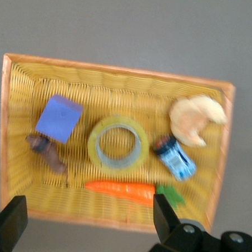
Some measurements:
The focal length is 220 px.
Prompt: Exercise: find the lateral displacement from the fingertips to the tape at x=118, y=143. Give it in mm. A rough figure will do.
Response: Right 41 millimetres

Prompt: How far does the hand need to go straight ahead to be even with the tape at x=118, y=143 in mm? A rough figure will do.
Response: Approximately 275 millimetres

